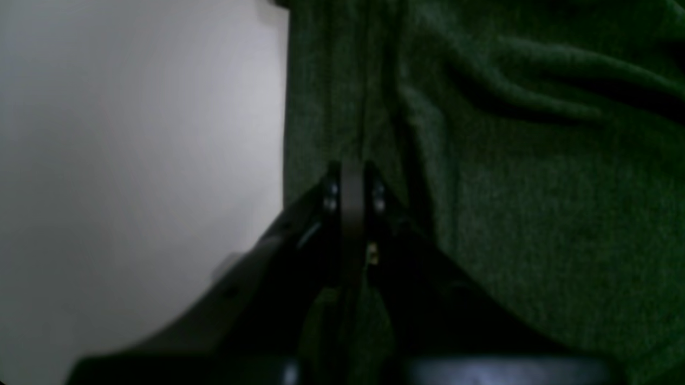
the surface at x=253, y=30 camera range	0.13 metres
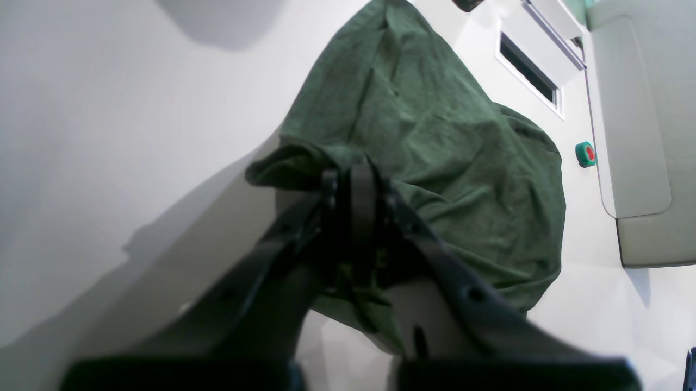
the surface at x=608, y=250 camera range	0.55 metres
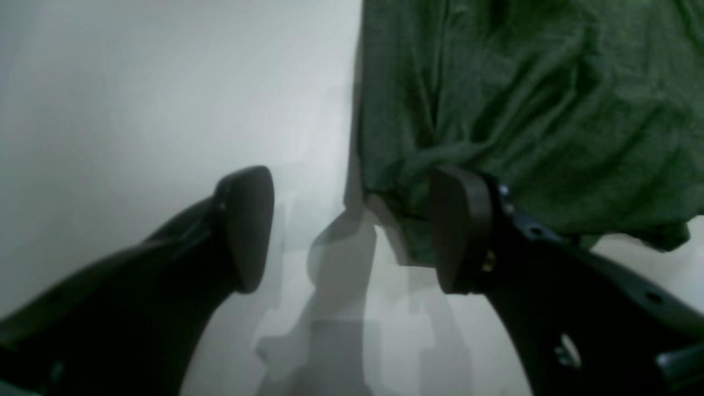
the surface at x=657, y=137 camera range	0.18 metres
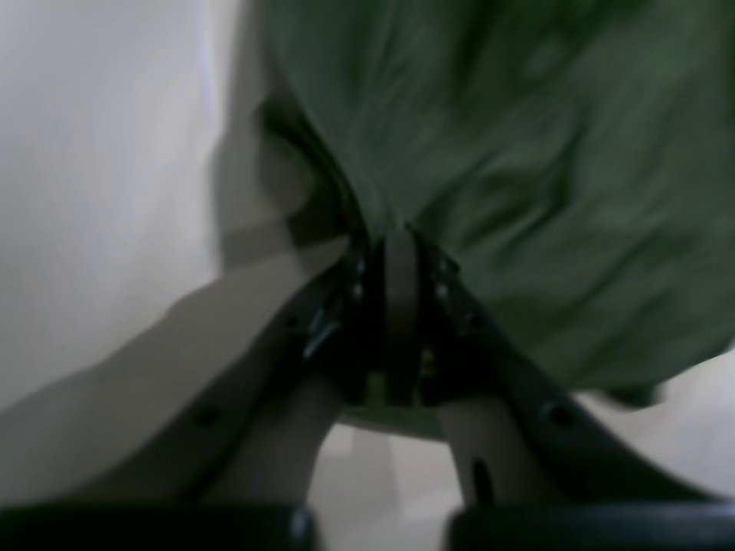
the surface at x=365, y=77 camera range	0.15 metres
